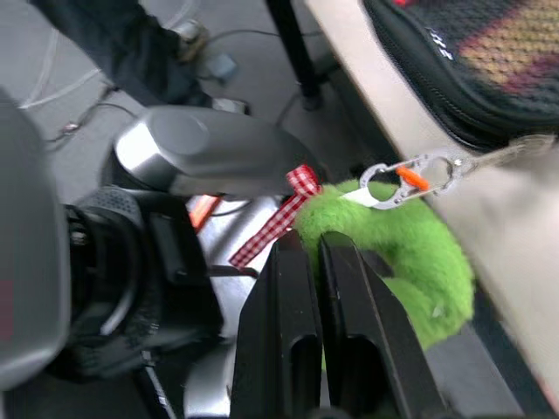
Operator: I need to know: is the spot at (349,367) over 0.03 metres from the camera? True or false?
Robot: True
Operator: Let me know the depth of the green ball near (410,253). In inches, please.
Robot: Roughly 4.1 inches
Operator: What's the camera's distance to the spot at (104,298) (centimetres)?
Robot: Roughly 14.4 centimetres
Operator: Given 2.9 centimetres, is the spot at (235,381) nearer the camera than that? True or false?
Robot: False
